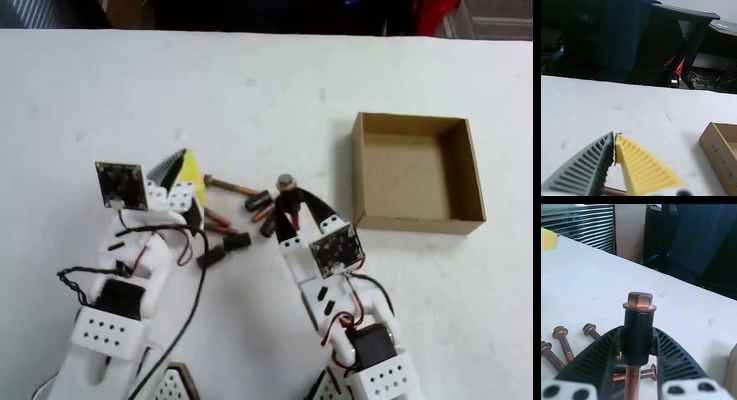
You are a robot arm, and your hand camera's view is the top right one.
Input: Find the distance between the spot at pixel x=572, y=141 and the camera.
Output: About 11.5 in.
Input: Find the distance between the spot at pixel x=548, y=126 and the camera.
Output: About 12.0 in.
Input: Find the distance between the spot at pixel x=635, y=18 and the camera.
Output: About 22.1 in.
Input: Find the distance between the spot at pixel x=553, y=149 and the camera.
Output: About 10.6 in.
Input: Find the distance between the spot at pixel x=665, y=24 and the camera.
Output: About 26.4 in.
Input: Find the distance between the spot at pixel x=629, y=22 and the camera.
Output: About 21.9 in.
